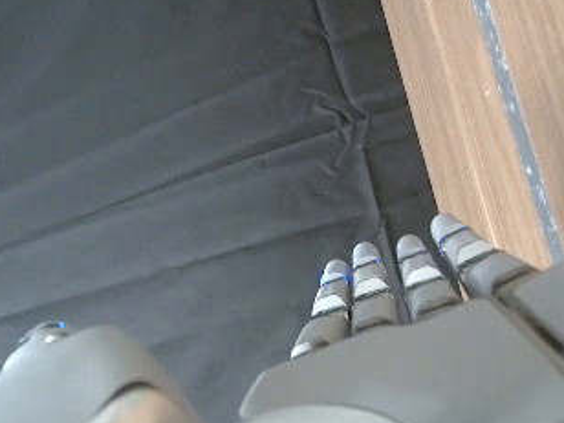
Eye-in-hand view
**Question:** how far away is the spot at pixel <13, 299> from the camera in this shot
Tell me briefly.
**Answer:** Roughly 60.0 centimeters.

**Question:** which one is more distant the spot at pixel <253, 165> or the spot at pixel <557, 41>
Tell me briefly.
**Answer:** That would be the spot at pixel <253, 165>.

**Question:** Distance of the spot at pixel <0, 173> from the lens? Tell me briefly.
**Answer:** Approximately 63.7 centimeters.

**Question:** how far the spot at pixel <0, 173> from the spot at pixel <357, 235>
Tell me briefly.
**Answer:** Looks like 53.5 centimeters.

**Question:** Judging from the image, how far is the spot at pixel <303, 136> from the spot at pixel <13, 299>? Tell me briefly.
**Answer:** Around 46.1 centimeters, point to point.

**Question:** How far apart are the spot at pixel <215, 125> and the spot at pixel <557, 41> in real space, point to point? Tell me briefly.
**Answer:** Around 44.5 centimeters, point to point.

